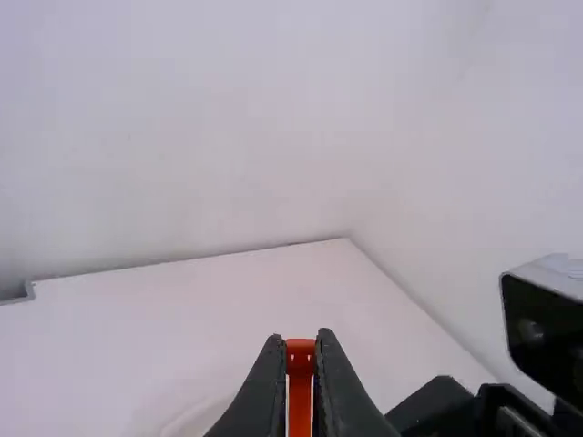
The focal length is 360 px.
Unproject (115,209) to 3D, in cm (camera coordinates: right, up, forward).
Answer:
(-26.0, 1.7, 49.9)

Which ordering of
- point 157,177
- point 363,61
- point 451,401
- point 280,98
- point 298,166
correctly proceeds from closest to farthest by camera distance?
point 451,401, point 157,177, point 280,98, point 363,61, point 298,166

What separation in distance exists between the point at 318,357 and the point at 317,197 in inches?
29.65

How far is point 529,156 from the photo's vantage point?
0.756m

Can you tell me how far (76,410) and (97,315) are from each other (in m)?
0.127

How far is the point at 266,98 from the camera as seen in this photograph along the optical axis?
1.813 ft

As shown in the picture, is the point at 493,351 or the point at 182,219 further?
the point at 493,351

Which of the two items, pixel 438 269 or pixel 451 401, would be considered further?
pixel 438 269

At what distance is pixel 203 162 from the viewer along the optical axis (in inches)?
21.62

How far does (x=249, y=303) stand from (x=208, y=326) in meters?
0.101

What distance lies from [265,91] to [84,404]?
46.3 cm

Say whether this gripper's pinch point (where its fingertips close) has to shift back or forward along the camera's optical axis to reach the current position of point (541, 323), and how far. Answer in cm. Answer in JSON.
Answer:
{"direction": "forward", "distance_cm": 2.7}

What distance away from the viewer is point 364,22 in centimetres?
58.3

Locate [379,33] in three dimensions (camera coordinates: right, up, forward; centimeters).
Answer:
(14.1, 33.2, 62.0)

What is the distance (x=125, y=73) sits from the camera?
1.307 feet

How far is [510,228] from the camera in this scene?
2.581 feet

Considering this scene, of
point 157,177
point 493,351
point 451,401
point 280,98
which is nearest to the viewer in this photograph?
point 451,401

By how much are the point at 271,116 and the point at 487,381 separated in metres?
0.734

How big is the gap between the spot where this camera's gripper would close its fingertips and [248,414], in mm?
40

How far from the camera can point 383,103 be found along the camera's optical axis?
30.30 inches

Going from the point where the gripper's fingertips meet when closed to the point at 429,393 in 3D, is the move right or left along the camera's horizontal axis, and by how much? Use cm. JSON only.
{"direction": "right", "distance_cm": 5.5}

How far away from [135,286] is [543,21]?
93.0cm

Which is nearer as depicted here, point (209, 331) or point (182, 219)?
point (209, 331)

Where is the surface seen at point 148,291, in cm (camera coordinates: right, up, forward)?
(-22.9, -10.6, 53.6)

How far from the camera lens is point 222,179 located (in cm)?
59.7

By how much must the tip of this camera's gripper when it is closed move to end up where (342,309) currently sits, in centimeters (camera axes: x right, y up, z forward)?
(8.9, -14.9, 65.3)

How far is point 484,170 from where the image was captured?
81.5cm
